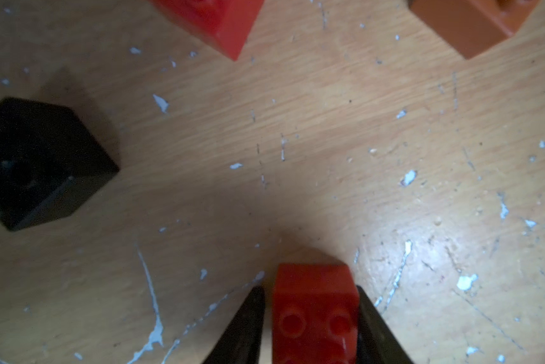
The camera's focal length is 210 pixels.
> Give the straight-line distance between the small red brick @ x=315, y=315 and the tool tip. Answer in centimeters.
2.0 cm
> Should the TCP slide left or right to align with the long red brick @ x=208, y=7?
left
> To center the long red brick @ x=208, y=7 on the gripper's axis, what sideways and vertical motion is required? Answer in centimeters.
2.8 cm to the left / 10.1 cm up
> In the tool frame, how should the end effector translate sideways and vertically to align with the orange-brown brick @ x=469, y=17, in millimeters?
56 mm to the right / 100 mm up
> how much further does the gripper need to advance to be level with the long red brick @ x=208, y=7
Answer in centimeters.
1.5 cm
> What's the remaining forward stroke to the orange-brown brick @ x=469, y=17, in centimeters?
2.4 cm
